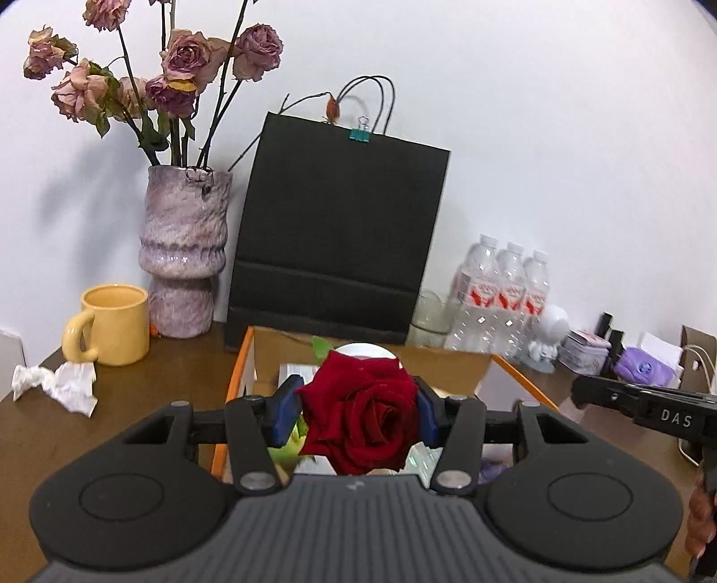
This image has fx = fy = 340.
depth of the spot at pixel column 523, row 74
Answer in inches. Approx. 18.9 inches.
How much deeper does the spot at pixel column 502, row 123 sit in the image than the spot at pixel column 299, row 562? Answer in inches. Approx. 18.5 inches.
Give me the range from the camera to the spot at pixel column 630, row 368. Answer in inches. Approx. 20.1 inches.
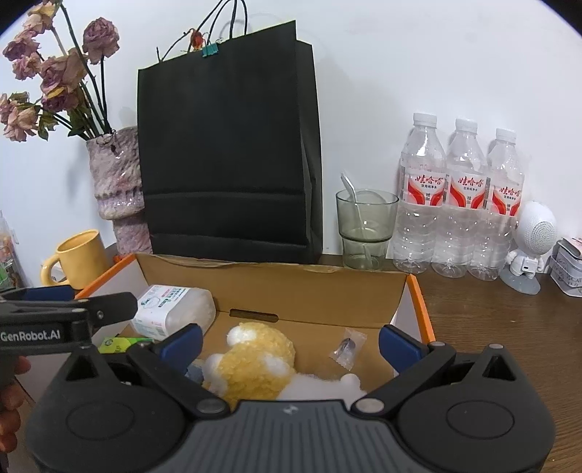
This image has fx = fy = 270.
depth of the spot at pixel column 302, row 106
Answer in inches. Approx. 10.0 inches.
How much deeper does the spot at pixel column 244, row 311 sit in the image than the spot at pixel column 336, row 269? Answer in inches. Approx. 2.1 inches.
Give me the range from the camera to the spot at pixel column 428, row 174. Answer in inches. Approx. 11.7 inches.
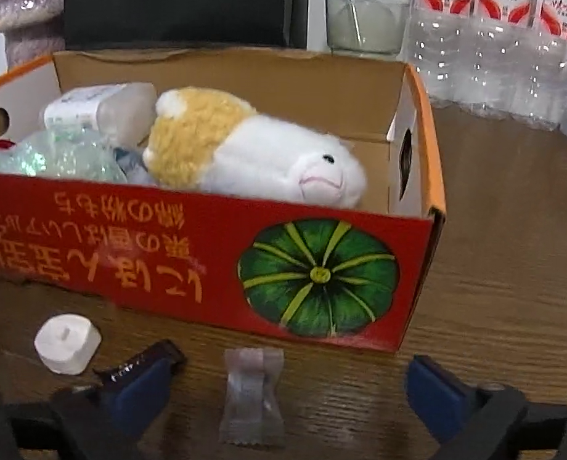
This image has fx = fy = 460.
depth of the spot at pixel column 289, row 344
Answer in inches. Approx. 7.5 inches.
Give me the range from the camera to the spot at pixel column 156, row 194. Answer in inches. Approx. 6.2 inches.
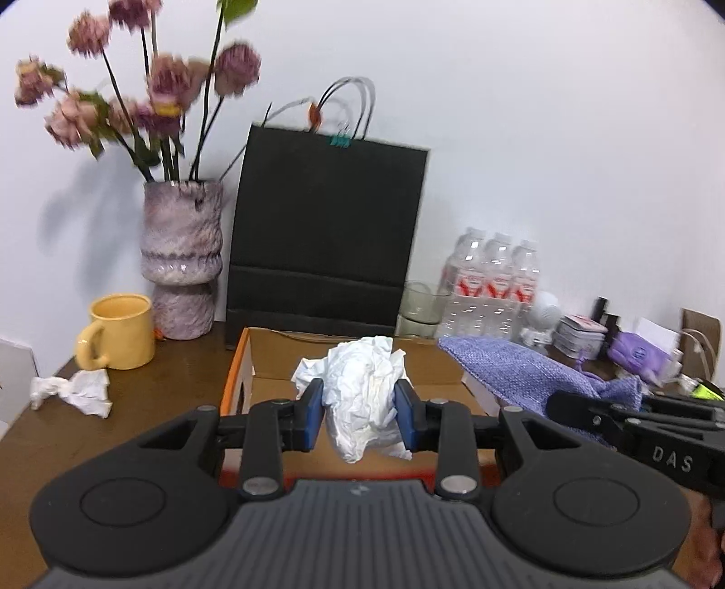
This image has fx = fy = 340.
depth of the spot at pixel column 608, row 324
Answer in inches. Approx. 25.8 inches.
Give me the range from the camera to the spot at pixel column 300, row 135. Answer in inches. Approx. 16.3 inches.
